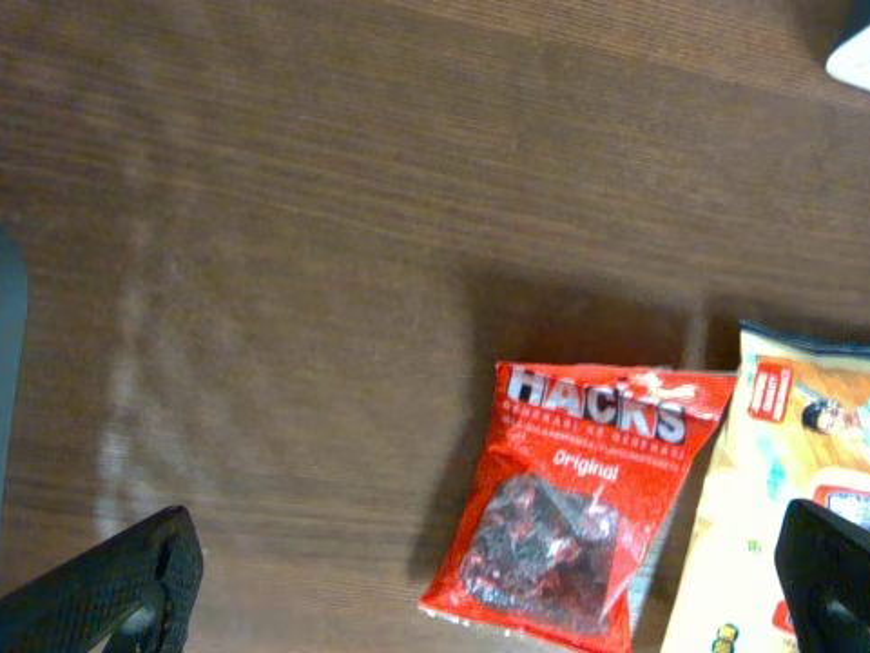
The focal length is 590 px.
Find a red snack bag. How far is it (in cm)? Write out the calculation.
Location: (602, 428)
Edge pixels: (481, 461), (662, 521)
Span in pixels = sqrt((662 - 481)^2 + (521 - 461)^2) = 191 px
Physical span: about 9.2 cm
Distance = focal length * physical span / span in pixels = 590 * 9.2 / 191 = 28.4 cm
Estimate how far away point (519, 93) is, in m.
0.28
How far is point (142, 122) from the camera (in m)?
0.27
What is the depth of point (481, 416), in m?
0.30
